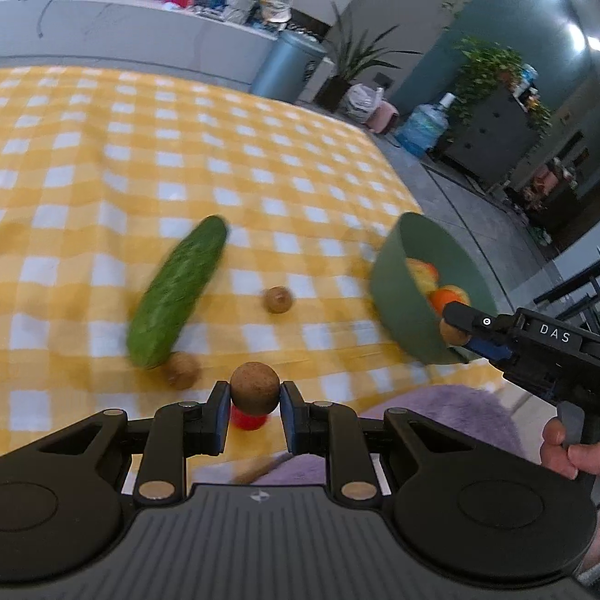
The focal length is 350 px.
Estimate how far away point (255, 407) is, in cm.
14.0
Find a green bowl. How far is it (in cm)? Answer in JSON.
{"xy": [410, 319], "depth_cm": 32.0}
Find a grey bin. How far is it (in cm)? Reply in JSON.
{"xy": [294, 57], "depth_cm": 129.7}
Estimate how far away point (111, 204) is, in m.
0.286
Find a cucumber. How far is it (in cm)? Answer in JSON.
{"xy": [166, 307], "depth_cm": 23.1}
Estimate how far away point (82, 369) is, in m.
0.216
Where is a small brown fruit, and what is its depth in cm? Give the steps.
Location: (253, 382)
Endpoints: (254, 362), (254, 416)
Size in the image = 416 - 362 = 54 px
True size: about 2.3 cm
Distance from the camera = focal length * true size / size in the image = 350 * 2.3 / 54 = 14.9 cm
